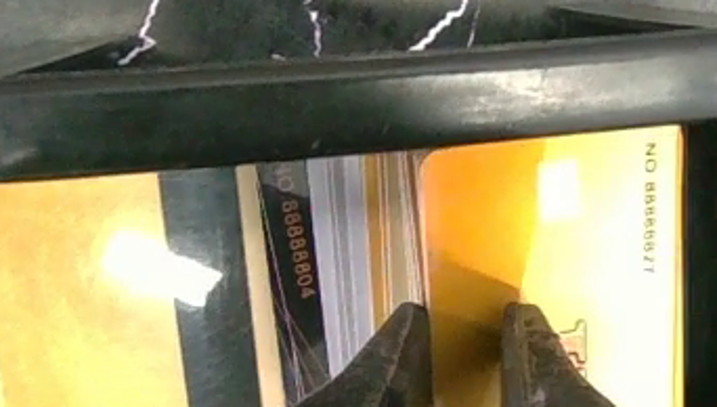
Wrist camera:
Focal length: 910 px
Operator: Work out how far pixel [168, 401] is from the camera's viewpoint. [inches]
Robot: ~6.7 inches
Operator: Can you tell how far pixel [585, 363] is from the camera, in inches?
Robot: ~5.6 inches
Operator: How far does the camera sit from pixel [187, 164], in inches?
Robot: ~3.6 inches
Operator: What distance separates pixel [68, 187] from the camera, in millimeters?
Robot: ~158 millimeters
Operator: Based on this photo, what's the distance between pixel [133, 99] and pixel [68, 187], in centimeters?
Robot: ~7.4 centimeters
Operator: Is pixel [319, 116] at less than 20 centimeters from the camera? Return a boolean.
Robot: True
